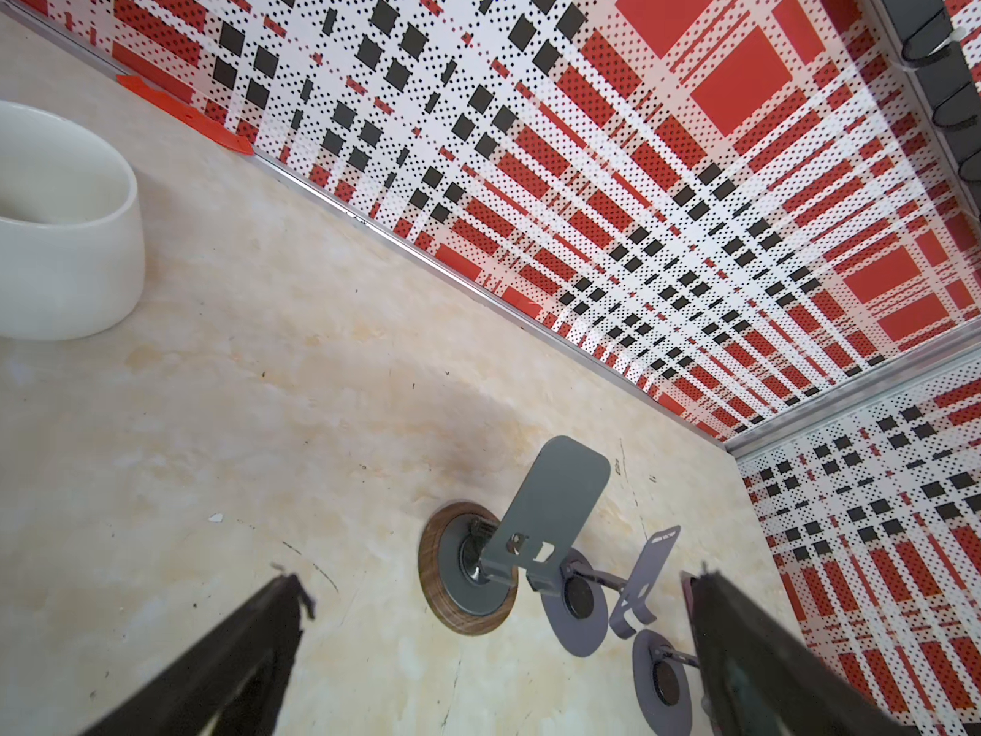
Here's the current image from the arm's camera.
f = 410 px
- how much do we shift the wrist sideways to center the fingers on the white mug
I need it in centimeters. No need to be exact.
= left by 21
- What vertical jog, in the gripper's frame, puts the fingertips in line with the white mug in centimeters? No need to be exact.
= up by 6
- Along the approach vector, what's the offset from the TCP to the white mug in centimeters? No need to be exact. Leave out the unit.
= 13
